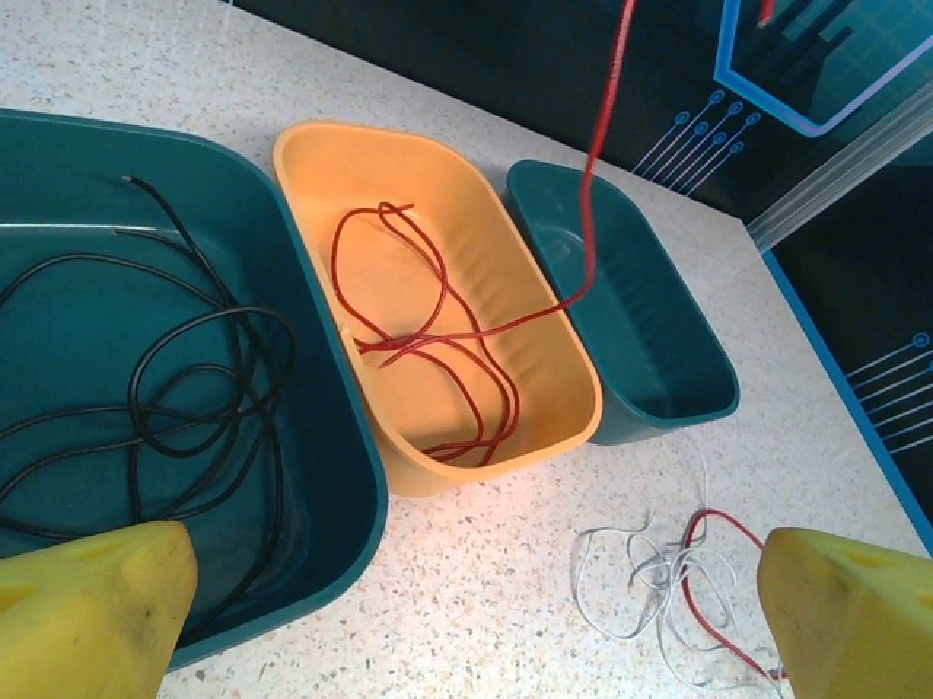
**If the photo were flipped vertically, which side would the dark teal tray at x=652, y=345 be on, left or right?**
Right

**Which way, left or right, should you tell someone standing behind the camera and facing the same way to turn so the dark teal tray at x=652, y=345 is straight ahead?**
Right

